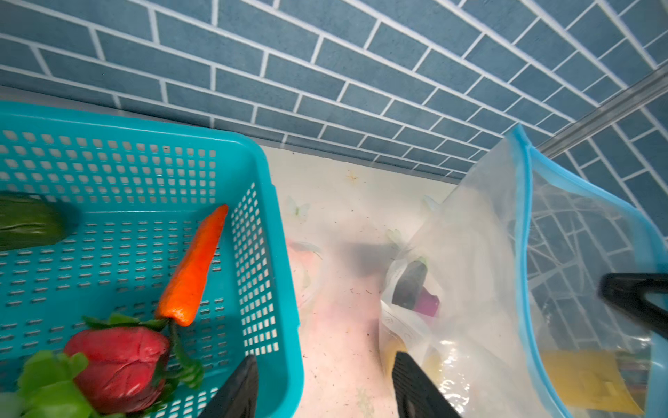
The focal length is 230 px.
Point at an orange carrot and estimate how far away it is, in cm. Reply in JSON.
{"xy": [182, 295], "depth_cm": 23.4}
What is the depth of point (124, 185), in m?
0.256
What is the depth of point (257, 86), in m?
0.349
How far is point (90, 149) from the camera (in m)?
0.218
